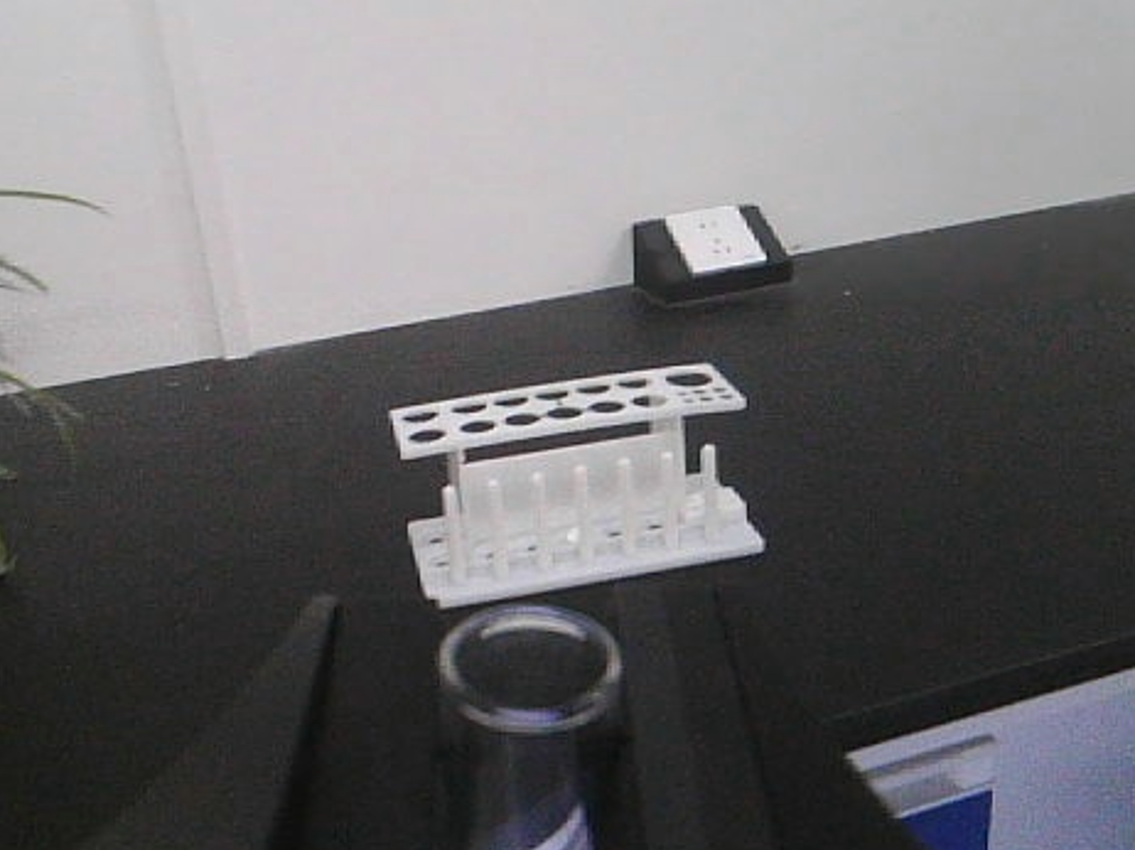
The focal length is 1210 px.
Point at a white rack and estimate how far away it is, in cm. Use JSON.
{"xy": [605, 509], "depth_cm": 78.7}
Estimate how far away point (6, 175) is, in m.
1.088
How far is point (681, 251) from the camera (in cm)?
127.0
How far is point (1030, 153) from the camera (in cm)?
144.2
